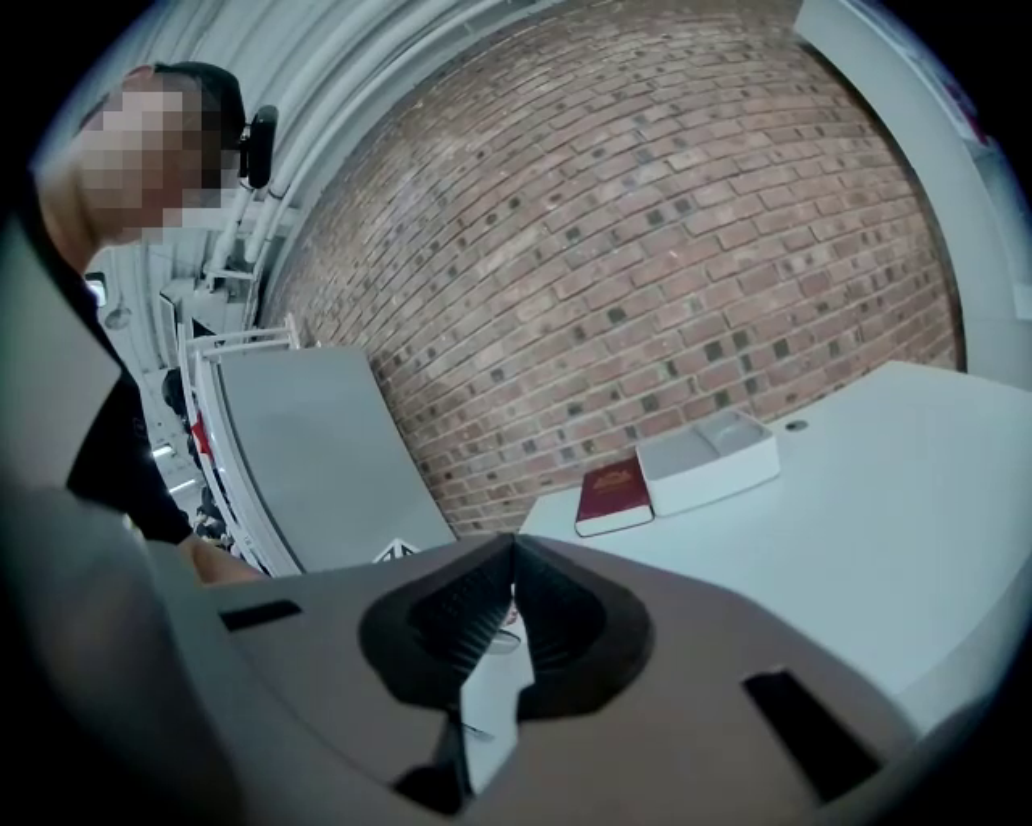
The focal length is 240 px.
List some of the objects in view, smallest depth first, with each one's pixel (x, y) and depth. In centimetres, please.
- white divided tray: [724, 454]; 35.1 cm
- dark red book: [615, 496]; 48.6 cm
- gray panel: [320, 444]; 56.2 cm

